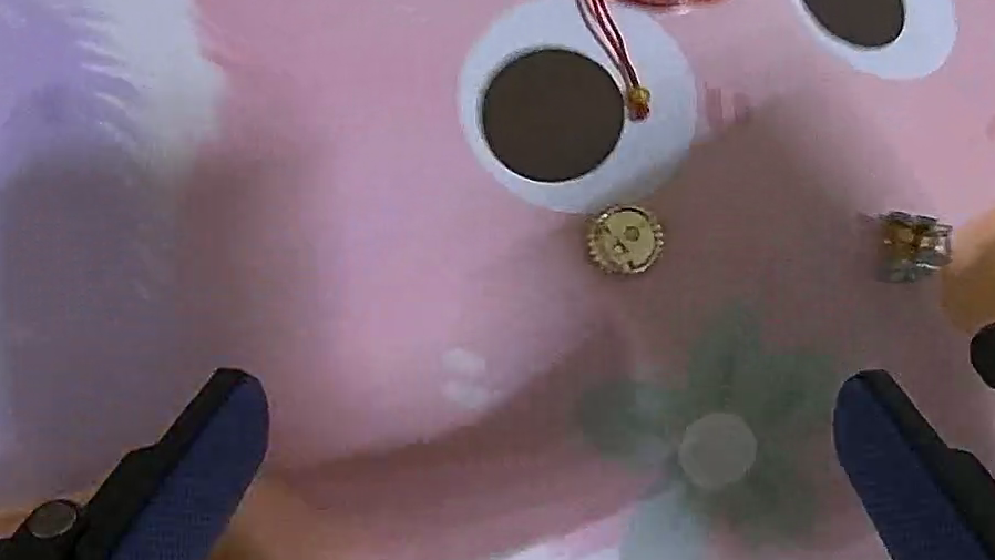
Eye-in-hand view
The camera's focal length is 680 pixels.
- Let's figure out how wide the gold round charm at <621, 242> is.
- 2.1 cm
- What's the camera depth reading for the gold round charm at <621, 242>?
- 18.2 cm
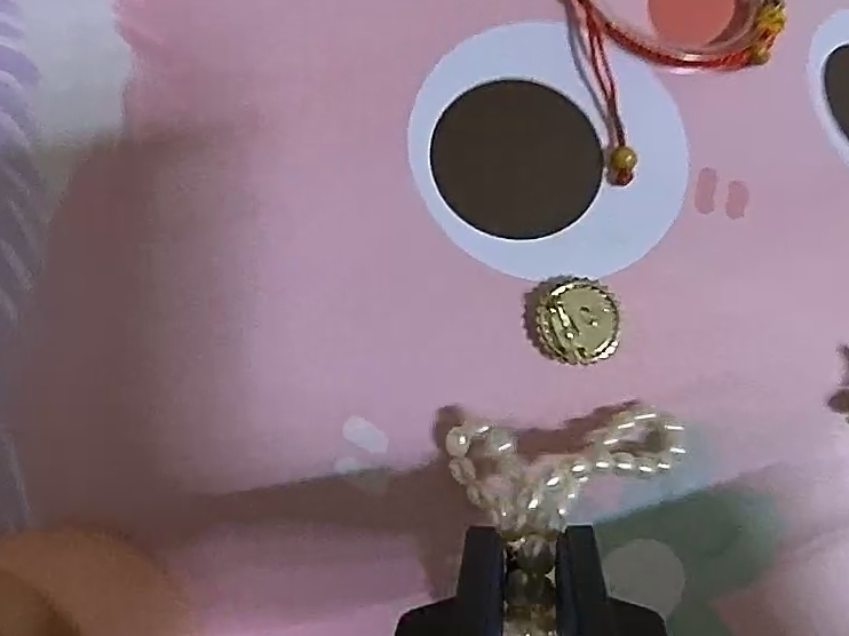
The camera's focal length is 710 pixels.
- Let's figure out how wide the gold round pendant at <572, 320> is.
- 2.2 cm
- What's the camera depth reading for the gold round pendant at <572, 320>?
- 15.8 cm
